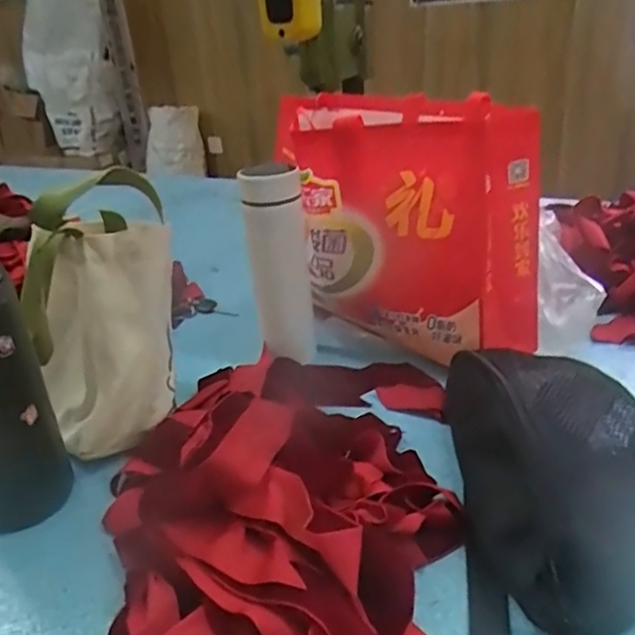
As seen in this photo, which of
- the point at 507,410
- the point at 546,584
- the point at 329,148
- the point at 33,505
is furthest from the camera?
the point at 329,148

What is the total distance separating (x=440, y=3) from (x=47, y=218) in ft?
7.449

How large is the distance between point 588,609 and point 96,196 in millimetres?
499

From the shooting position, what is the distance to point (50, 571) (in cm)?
45.9

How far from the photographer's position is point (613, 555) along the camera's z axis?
39.2 centimetres

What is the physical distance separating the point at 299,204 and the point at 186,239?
55.9cm

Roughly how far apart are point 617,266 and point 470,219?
0.263 meters

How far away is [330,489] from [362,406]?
0.150 metres

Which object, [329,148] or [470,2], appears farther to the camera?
[470,2]

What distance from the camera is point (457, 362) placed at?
1.877 feet

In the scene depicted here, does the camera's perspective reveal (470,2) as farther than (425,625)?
Yes

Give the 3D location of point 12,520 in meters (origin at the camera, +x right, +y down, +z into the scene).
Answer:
(-0.248, 0.165, 0.501)

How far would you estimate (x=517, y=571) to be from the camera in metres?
0.386

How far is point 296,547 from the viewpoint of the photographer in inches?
15.94

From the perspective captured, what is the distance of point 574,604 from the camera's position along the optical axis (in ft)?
1.243

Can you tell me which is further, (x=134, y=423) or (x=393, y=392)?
(x=393, y=392)

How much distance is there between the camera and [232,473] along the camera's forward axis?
431 mm

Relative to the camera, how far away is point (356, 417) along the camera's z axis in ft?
1.921

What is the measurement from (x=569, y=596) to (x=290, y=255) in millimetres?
419

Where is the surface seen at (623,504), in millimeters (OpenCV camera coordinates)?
(201, 123, 406)

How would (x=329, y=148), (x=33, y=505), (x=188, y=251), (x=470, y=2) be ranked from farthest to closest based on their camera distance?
1. (x=470, y=2)
2. (x=188, y=251)
3. (x=329, y=148)
4. (x=33, y=505)

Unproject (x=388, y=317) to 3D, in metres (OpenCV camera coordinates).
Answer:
(0.075, 0.000, 0.649)

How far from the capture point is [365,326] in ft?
2.261
